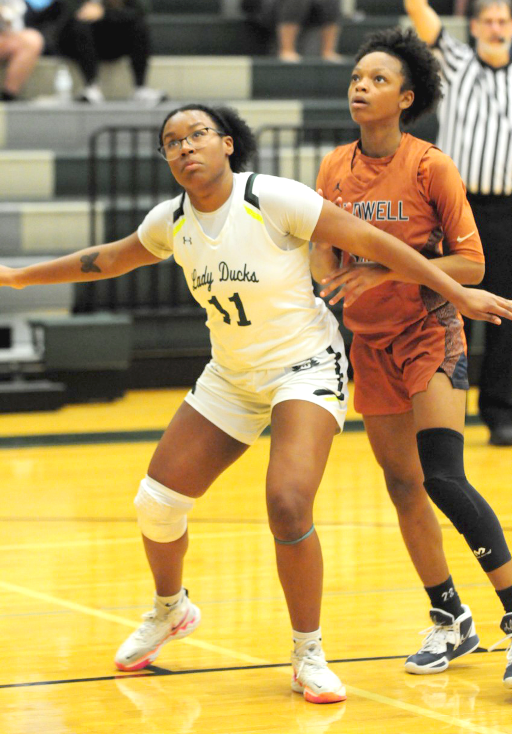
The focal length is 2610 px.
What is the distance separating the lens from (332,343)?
23.1ft

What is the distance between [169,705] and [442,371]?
1120 millimetres

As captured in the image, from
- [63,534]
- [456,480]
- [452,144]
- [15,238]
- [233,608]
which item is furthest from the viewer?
[15,238]

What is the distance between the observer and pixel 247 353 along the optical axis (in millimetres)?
6836

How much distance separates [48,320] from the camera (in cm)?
1595

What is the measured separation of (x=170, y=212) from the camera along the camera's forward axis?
7082mm

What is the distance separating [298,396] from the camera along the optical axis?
6691 millimetres

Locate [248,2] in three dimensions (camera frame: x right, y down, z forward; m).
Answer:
(-0.07, -3.18, 22.84)

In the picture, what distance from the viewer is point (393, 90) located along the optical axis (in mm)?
6969

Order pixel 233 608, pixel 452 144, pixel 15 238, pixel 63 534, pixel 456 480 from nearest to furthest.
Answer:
pixel 456 480 → pixel 233 608 → pixel 63 534 → pixel 452 144 → pixel 15 238

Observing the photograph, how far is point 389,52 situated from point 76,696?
1.92 m

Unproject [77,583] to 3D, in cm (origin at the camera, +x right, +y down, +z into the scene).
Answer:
(-61, 73, 884)

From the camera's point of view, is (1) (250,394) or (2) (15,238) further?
(2) (15,238)

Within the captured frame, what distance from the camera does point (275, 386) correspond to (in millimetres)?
6820

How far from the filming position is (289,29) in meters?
21.8

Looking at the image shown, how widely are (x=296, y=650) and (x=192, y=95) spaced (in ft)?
49.8

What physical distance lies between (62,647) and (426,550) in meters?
1.12

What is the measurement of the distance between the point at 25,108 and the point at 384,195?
13.2m

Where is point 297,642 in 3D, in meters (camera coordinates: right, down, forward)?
(0.11, 0.70, 6.65)

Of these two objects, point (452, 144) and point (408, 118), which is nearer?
point (408, 118)

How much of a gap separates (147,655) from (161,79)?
1473 cm

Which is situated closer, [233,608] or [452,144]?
[233,608]

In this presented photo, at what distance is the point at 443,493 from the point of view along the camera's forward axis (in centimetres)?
655
